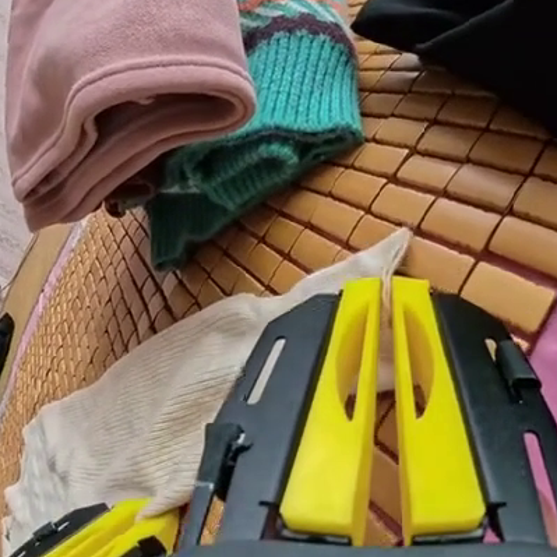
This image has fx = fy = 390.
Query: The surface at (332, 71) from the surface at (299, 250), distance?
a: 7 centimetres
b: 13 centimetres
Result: b
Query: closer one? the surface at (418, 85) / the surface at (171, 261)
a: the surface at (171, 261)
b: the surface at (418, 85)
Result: b
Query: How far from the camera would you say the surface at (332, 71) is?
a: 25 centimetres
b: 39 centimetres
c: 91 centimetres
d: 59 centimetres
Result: a
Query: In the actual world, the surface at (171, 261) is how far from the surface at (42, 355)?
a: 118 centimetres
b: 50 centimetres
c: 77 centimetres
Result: b
